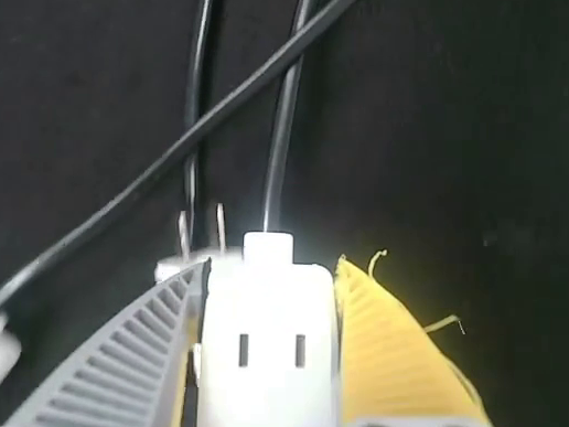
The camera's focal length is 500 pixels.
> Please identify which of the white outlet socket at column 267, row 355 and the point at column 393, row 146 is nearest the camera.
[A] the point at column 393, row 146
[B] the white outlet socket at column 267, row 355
[B] the white outlet socket at column 267, row 355
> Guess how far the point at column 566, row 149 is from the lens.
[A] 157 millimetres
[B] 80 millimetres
[A] 157 millimetres
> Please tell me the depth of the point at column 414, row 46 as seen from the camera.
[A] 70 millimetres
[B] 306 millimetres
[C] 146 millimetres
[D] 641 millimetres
[C] 146 millimetres
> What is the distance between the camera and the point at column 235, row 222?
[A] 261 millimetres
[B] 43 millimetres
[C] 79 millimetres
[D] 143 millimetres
[D] 143 millimetres
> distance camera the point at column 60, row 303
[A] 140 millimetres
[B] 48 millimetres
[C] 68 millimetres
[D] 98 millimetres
[A] 140 millimetres
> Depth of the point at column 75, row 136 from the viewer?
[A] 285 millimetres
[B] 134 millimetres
[B] 134 millimetres
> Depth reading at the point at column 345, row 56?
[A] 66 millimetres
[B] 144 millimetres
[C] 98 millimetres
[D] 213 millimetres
[B] 144 millimetres
